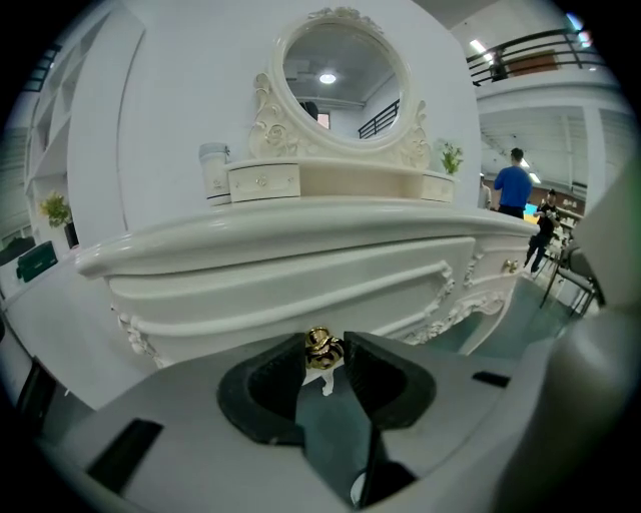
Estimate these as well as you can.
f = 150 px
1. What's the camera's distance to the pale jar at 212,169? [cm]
Depth: 32.4 cm.
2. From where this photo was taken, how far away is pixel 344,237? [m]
About 0.099 m from the camera.
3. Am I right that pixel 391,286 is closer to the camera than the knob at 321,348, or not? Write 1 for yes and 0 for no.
0
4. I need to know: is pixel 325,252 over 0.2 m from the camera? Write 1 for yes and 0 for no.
0
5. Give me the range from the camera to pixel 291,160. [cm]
Estimated at 31.0 cm.
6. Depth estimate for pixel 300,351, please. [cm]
Its depth is about 8.7 cm.
